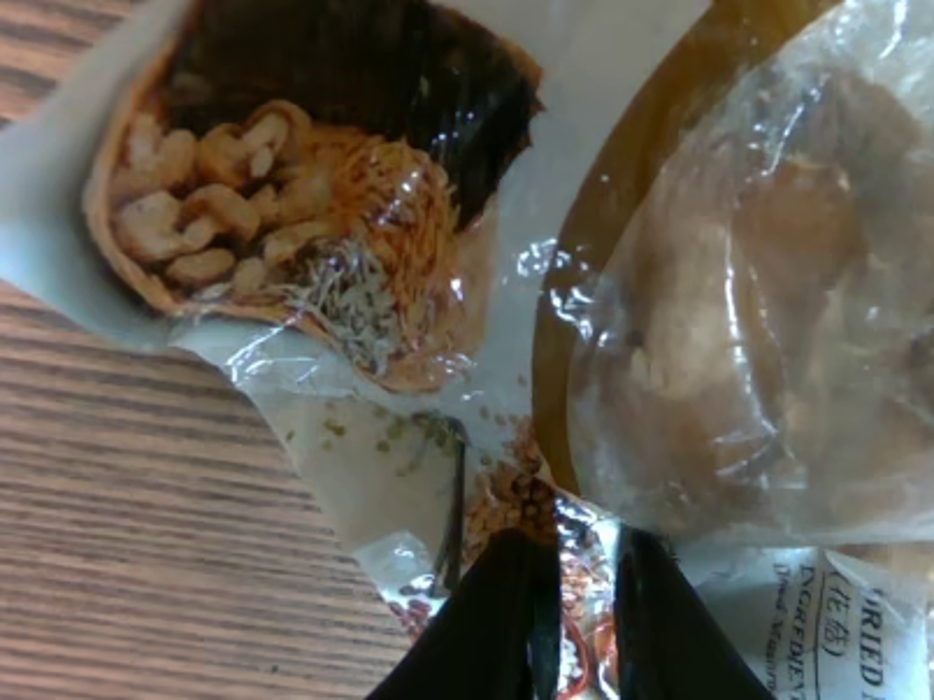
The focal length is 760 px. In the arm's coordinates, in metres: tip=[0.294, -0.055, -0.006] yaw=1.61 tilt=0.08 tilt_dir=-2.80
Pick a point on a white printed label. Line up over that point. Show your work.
White printed label: at (925, 638)
Spot straight below the gripper: (571, 568)
Error right in the image ~ 0.046 m
Error up in the image ~ -0.009 m
Image right, in the arm's axes = (cos(yaw), sin(yaw)) = (cos(1.61), sin(1.61)) = (-0.039, 0.999)
Image up, in the arm's axes = (-sin(yaw), cos(yaw)) = (-0.999, -0.039)
Move = error right * image right + error up * image up = 0.046 * (-0.039, 0.999) + (-0.009) * (-0.999, -0.039) = (0.007, 0.046) m
Target = tip + move = (0.294, -0.055) + (0.007, 0.046) = (0.301, -0.009) m
Distance to move = sqrt(0.007**2 + 0.046**2) = 0.047 m
Lined up before moving (within 0.02 m)? 0.047 >= 0.02, so no
